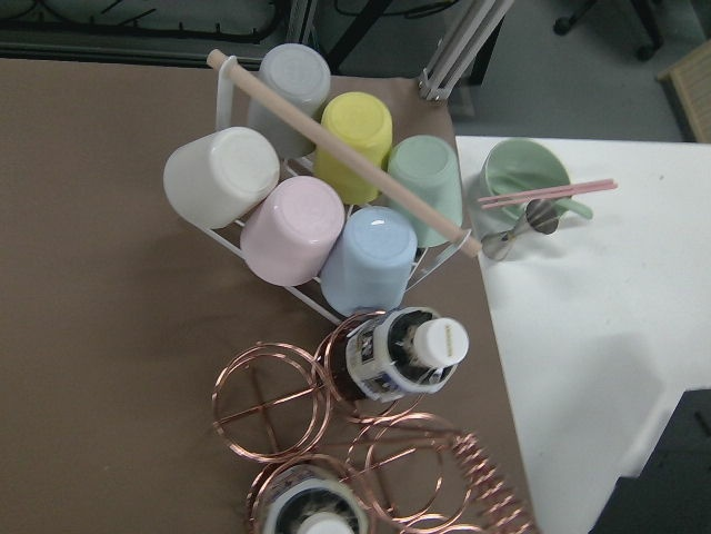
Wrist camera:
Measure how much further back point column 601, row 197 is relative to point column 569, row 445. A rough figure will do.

17 cm

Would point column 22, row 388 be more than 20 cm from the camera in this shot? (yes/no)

yes

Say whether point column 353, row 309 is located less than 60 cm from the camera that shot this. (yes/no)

yes

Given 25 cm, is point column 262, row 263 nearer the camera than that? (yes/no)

no

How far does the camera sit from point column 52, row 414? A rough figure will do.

44 cm

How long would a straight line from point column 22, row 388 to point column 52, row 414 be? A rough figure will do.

3 cm

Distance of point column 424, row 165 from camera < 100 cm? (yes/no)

yes

